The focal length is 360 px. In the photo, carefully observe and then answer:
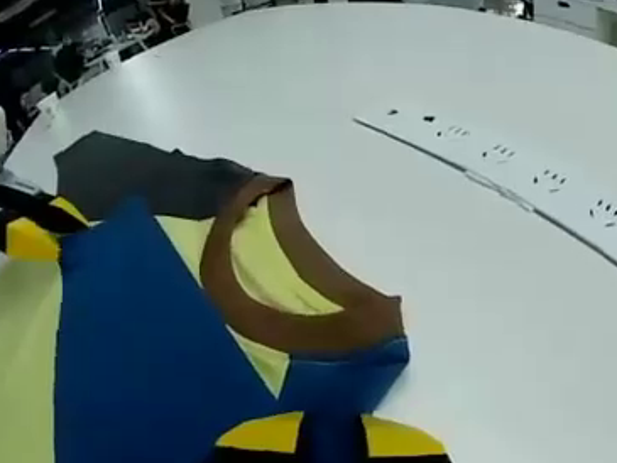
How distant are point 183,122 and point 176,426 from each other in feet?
1.15

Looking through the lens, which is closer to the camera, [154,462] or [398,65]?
[154,462]

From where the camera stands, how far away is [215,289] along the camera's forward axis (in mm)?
174

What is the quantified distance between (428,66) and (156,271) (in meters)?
0.35

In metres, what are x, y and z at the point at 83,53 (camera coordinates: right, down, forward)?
(-2.949, -2.354, 3.546)

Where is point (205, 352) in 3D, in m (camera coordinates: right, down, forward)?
(-0.046, 0.053, 0.148)

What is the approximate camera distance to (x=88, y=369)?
0.15m

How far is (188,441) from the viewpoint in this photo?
118 mm

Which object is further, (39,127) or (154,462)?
(39,127)

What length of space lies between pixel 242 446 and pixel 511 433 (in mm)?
93

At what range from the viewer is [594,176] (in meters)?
0.18

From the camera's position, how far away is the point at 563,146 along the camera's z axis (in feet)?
0.69

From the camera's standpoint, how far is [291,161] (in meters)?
0.26

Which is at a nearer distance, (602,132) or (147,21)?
(602,132)

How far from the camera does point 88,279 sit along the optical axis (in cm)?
20.4

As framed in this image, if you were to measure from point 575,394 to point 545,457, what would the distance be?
2.9cm

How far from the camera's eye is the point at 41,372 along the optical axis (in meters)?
0.15

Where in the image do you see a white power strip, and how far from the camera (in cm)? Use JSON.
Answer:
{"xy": [560, 190], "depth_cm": 17.9}

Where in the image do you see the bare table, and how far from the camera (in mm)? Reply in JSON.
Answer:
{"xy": [578, 391], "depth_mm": 98}
